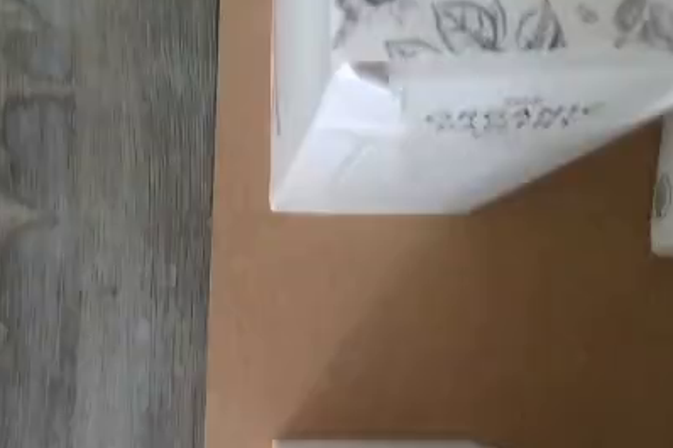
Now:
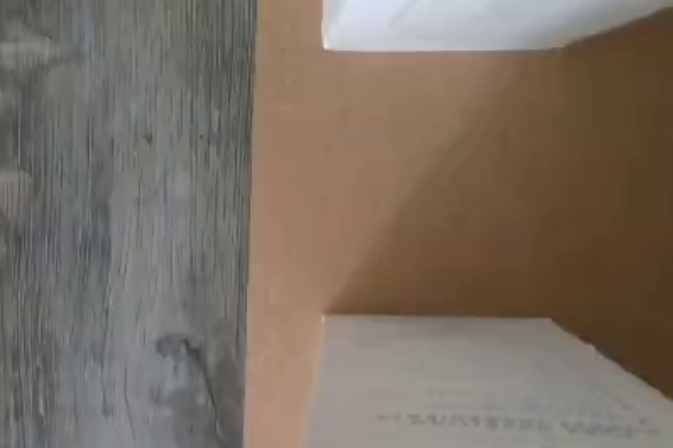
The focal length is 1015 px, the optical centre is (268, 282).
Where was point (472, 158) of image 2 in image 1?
[398, 302]
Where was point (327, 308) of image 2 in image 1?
[277, 436]
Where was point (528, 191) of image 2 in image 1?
[446, 331]
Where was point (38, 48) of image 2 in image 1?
[16, 214]
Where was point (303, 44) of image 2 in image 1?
[253, 208]
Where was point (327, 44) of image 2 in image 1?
[274, 207]
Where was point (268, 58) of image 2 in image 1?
[223, 218]
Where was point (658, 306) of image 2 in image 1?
[561, 431]
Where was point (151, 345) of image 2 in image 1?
out of view
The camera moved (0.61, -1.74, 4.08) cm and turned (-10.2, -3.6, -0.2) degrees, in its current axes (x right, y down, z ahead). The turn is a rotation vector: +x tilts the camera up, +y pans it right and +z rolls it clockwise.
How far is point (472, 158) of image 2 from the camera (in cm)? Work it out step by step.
Same point in image 1: (398, 302)
Lens distortion: small
With the camera's turn undone = (398, 302) rotated by (10.2, 3.6, 0.2) degrees = (466, 120)
Shift in y = 120 - 158 = -38 px
Pixels from centre = 120 - 282 = -162 px
Depth = (focal length * move down - pixels from centre * move ahead) / shift = (1015 * (-1.74) - (-162) * 4.08) / (-38) = (-1766.1 - (-660.96)) / (-38) = -1105.14 / (-38) = 29.1 cm
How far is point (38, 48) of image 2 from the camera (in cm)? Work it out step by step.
Same point in image 1: (16, 214)
Lens distortion: small
With the camera's turn undone = (16, 214) rotated by (10.2, 3.6, 0.2) degrees = (77, 30)
Shift in x = 77 - 38 = 39 px
Pixels from centre = 77 - 268 = -191 px
Depth = (focal length * move right - pixels from centre * move ahead) / shift = (1015 * 0.61 - (-191) * 4.08) / 39 = (619.15 - (-779.28)) / 39 = 1398.43 / 39 = 35.9 cm
